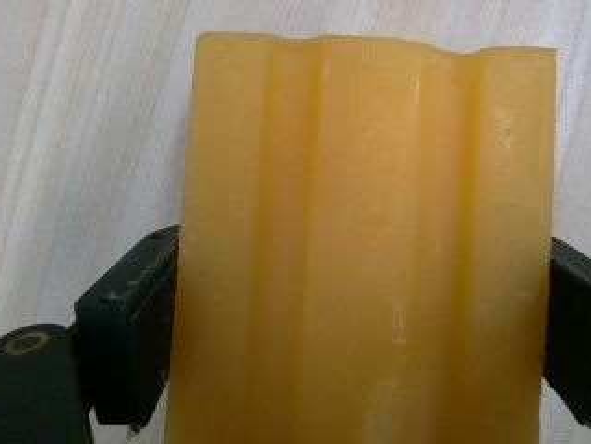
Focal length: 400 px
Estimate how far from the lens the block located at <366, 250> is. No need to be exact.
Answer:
7 centimeters.
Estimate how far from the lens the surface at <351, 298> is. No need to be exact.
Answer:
7 centimeters.
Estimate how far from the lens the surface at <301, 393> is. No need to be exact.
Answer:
7 centimeters.
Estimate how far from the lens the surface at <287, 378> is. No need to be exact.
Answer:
7 centimeters.
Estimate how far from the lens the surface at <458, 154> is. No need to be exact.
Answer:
7 centimeters.
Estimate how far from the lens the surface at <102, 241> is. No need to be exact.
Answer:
11 centimeters.
